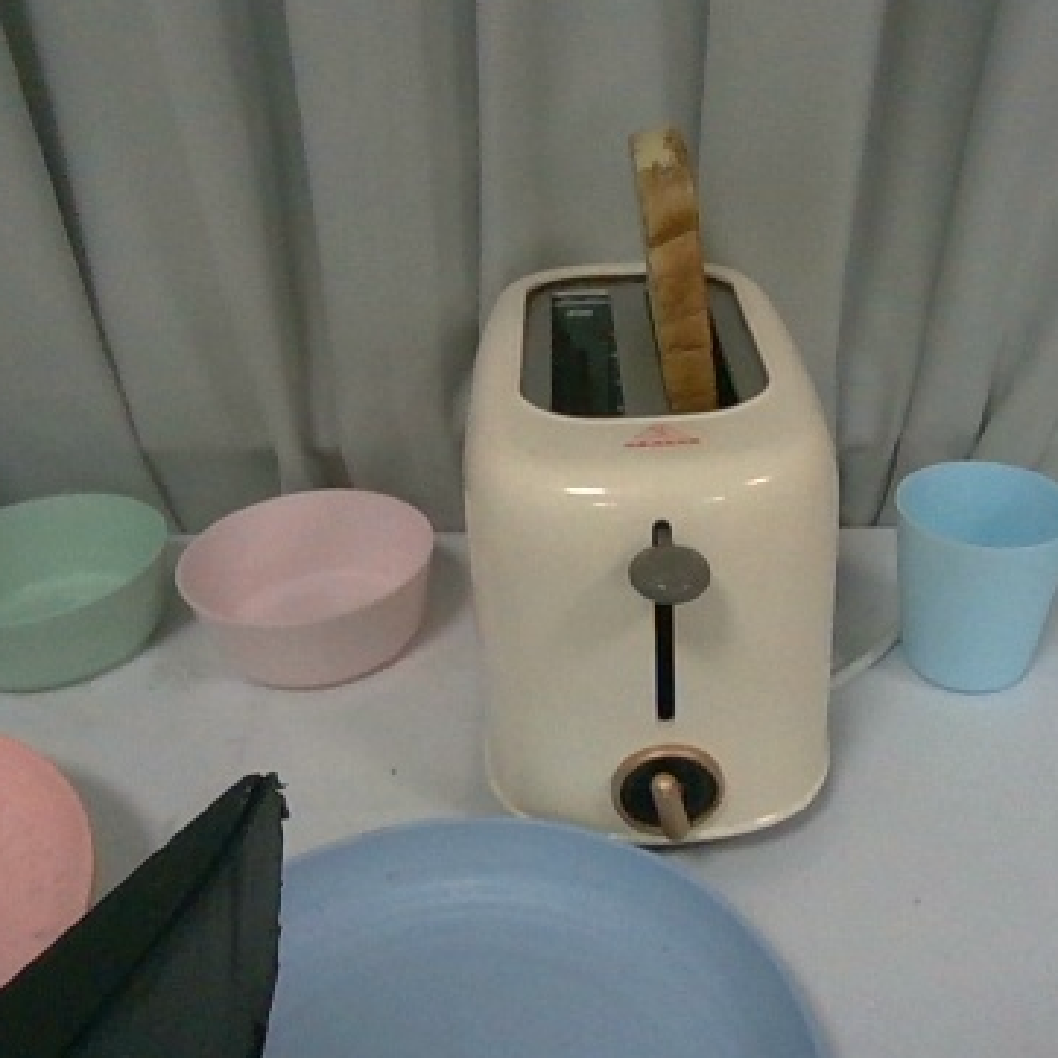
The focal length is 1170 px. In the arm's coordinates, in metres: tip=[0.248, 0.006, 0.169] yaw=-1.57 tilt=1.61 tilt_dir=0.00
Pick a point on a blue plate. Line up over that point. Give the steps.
Blue plate: at (521, 1015)
Going straight down, the gripper lands: below the image
Gap right in the image ≈ -0.046 m
Gap up in the image ≈ 0.176 m
Image right, in the arm's axes = (cos(yaw), sin(yaw)) = (cos(-1.57), sin(-1.57)) = (0.001, -1.000)
Image up, in the arm's axes = (-sin(yaw), cos(yaw)) = (1.000, 0.001)
Move = gap right * image right + gap up * image up = -0.046 * (0.001, -1.000) + 0.176 * (1.000, 0.001) = (0.176, 0.046) m
Goal = tip + move = (0.248, 0.006) + (0.176, 0.046) = (0.424, 0.052) m
Length of the move = sqrt(0.176^2 + 0.046^2) = 0.182 m
Lined up before moving (within 0.02 m)? 0.182 >= 0.02, so no
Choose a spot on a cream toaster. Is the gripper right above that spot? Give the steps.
Cream toaster: at (653, 547)
Going straight down, the gripper lands: below the image
Gap right in the image ≈ 0.000 m
Gap up in the image ≈ 0.229 m
Image right, in the arm's axes = (cos(yaw), sin(yaw)) = (cos(-1.57), sin(-1.57)) = (0.001, -1.000)
Image up, in the arm's axes = (-sin(yaw), cos(yaw)) = (1.000, 0.001)
Move = gap right * image right + gap up * image up = 0.000 * (0.001, -1.000) + 0.229 * (1.000, 0.001) = (0.229, 0.000) m
Goal = tip + move = (0.248, 0.006) + (0.229, 0.000) = (0.477, 0.006) m
Length of the move = sqrt(0.229^2 + 0.000^2) = 0.229 m
Lined up (within 0.02 m)? 0.229 >= 0.02, so no
